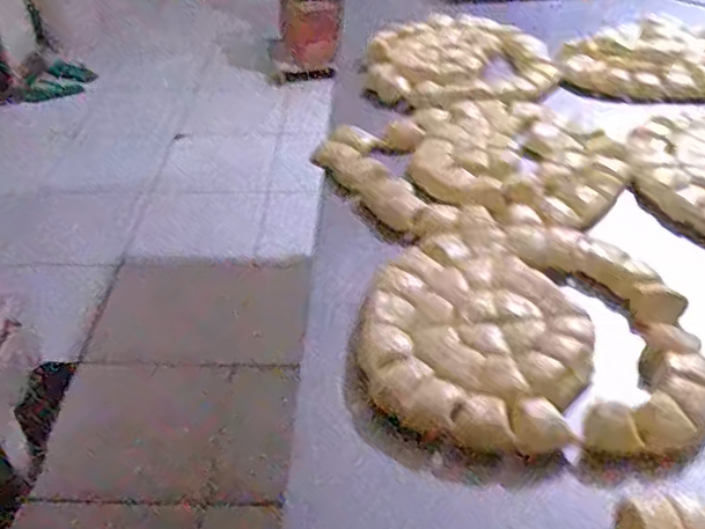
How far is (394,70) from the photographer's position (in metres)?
1.041

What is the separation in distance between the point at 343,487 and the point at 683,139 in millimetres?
642

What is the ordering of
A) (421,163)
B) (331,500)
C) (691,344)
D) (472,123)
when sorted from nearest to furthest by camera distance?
(331,500) → (691,344) → (421,163) → (472,123)

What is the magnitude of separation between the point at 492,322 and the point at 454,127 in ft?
1.201

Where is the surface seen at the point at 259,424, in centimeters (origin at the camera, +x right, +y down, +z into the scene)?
(-7.7, 13.2, 58.5)

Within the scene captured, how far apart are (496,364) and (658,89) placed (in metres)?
0.634

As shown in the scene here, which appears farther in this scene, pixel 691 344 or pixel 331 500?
pixel 691 344

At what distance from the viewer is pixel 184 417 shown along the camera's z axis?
535 mm

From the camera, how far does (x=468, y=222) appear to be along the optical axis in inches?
30.27

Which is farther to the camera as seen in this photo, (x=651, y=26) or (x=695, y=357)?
(x=651, y=26)

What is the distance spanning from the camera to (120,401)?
0.477 m

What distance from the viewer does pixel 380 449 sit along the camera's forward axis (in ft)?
1.857

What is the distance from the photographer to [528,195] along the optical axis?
80.5 cm

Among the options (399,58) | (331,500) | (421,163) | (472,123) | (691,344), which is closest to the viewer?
(331,500)

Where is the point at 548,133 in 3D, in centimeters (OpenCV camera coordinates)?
(25.0, -16.7, 92.7)

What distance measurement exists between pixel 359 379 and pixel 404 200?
0.847 feet

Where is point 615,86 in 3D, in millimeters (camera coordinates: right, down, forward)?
(374, -253, 1036)

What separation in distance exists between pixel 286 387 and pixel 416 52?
688 mm

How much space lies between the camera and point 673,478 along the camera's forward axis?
1.776 feet

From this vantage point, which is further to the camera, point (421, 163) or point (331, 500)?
point (421, 163)

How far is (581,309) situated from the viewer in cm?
66.2

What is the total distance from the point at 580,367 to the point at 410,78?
56.9cm

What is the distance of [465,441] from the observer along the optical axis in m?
0.561
